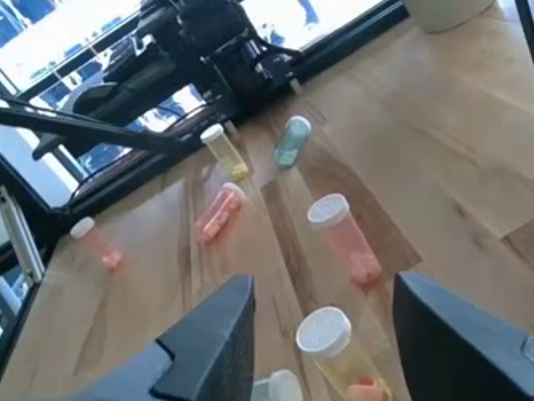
For avoiding the yellow capped bottle near (340, 360), which lateral direction is correct for the gripper?
=> left
Approaching the yellow capped bottle near (340, 360): gripper down or up in the image?
=> down
If the pink bottle near (347, 241) stays perfectly still, does the gripper have to move to the right to line up with it?
=> yep
